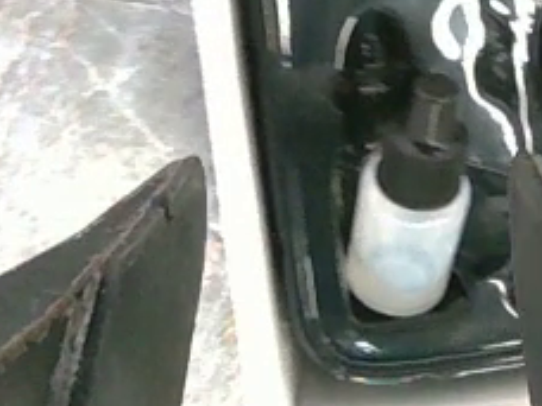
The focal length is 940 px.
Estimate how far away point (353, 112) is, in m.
0.180
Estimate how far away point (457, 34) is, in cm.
18.1
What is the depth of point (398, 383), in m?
0.184
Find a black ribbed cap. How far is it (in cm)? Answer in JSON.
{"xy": [419, 169], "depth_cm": 18.1}
